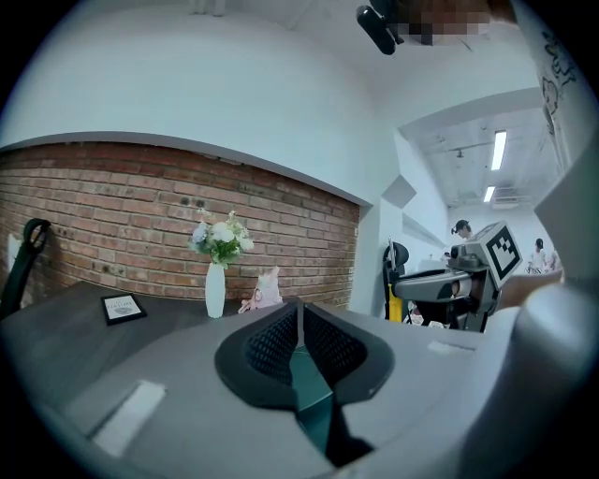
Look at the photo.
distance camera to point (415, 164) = 1.08 m
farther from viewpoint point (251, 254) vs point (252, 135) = point (251, 254)
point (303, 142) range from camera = 0.65 m
